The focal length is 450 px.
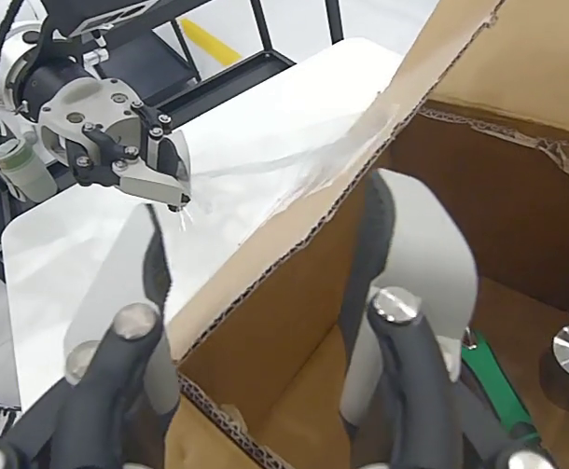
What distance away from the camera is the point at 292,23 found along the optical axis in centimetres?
201.0

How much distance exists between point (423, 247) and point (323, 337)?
0.943ft

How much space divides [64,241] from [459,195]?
17.16 inches

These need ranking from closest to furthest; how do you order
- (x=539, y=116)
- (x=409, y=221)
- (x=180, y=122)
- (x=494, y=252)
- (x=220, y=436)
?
(x=409, y=221)
(x=220, y=436)
(x=539, y=116)
(x=494, y=252)
(x=180, y=122)

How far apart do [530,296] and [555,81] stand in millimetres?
170

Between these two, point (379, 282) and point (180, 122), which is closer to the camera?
point (379, 282)

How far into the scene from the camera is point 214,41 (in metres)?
2.033

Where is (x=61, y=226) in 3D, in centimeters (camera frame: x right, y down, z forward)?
(-27.6, -0.4, 54.5)

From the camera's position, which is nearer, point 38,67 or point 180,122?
point 38,67

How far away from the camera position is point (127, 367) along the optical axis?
0.077 metres

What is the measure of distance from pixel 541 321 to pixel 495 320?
1.30 inches

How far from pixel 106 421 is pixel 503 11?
364 millimetres

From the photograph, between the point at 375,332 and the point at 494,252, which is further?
the point at 494,252

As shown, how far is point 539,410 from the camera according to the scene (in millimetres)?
310

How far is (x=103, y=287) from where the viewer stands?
0.307 ft

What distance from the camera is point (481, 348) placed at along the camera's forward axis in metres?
0.318

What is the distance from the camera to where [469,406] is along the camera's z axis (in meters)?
0.078

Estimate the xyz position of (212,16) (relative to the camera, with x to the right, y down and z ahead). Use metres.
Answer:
(-0.387, -1.095, 2.204)

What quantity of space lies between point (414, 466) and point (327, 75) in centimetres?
62.0

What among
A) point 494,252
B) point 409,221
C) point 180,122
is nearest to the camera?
point 409,221

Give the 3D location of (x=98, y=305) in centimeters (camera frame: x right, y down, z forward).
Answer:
(-3.7, 1.5, 9.0)

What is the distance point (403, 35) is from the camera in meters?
1.782

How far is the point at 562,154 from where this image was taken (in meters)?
0.265
